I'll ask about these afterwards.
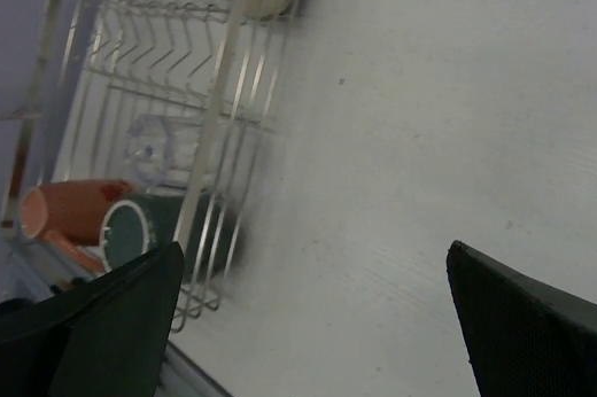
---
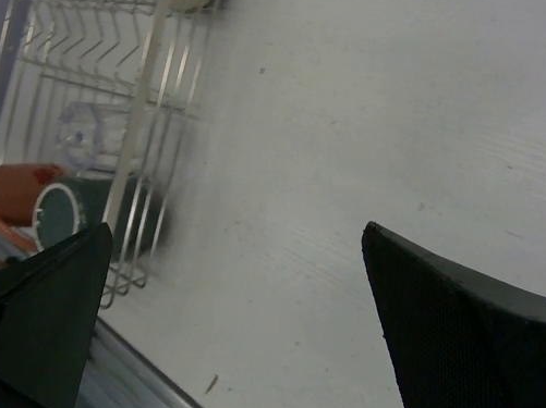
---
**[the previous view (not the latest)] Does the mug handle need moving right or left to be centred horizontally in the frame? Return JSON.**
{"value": "right"}

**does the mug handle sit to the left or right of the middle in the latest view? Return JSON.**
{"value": "left"}

